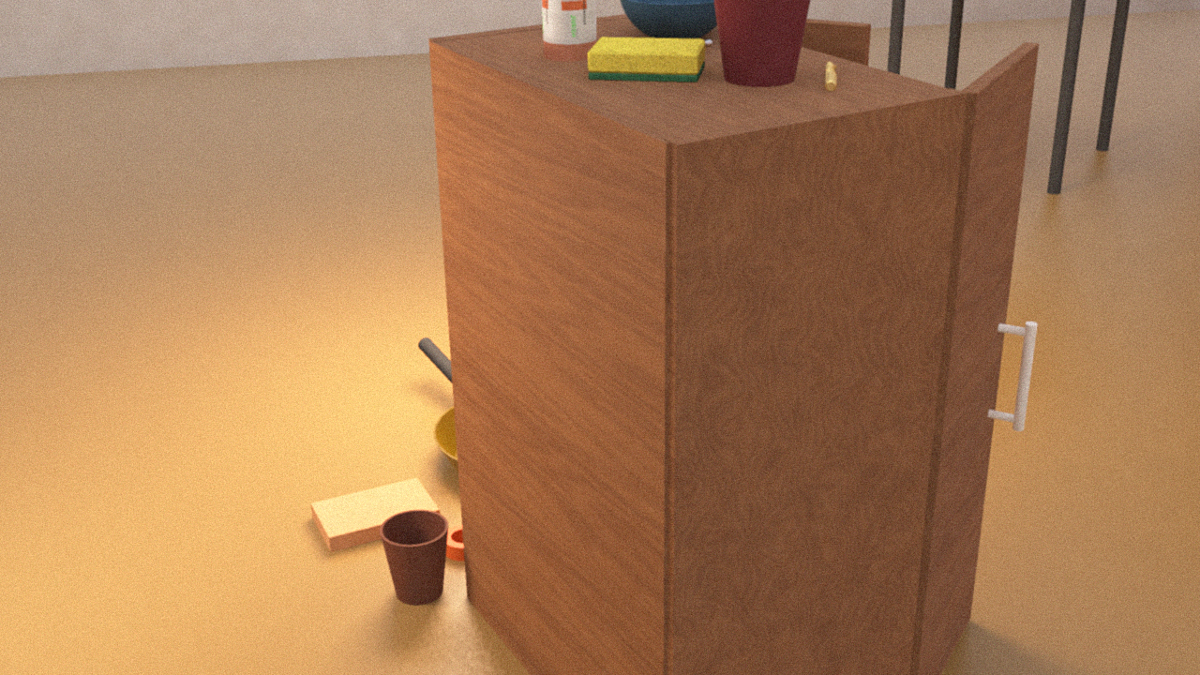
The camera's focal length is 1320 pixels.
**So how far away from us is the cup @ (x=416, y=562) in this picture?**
about 4.8 feet

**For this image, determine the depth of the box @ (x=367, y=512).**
about 5.4 feet

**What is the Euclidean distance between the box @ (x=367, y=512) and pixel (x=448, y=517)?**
about 0.3 feet

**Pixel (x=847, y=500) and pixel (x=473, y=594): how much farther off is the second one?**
about 1.2 feet

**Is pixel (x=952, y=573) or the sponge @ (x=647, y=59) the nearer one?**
the sponge @ (x=647, y=59)

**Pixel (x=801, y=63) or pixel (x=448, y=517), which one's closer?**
pixel (x=801, y=63)

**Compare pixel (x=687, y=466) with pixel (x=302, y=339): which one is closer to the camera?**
pixel (x=687, y=466)

